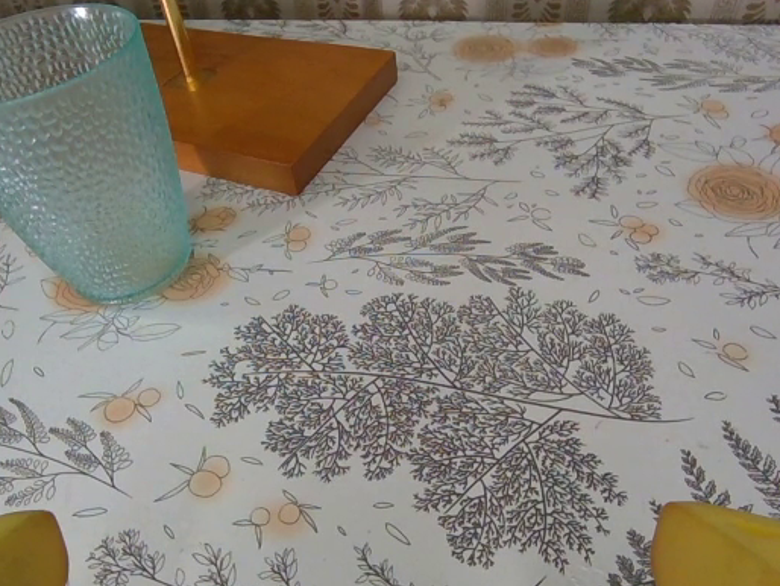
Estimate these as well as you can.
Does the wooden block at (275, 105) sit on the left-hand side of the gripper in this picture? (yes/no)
yes

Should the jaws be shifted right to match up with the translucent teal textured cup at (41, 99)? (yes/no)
no

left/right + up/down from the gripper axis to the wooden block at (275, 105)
1.6 inches to the left; 1.5 inches up

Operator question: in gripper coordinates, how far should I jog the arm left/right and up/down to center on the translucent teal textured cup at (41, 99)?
3.6 inches to the left; 2.2 inches up

